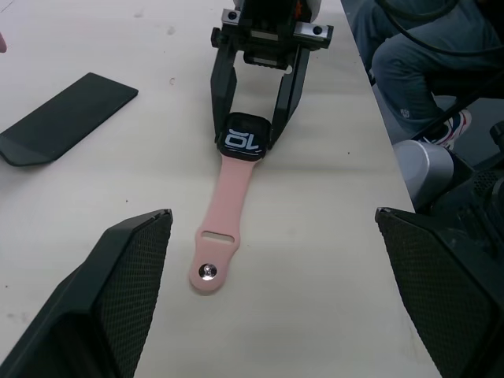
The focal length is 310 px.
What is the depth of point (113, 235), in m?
0.074
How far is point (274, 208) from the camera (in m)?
0.201
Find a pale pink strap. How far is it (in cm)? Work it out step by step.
Pixel: (213, 256)
Edges: (203, 221), (239, 228)
Size in pixels = √((239 − 203)² + (228 − 221)²) = 37 px
Physical size ≈ 2.3 cm
Depth = focal length × physical size / size in pixels = 310 × 2.3 / 37 = 19.3 cm
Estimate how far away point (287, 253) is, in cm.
18.2
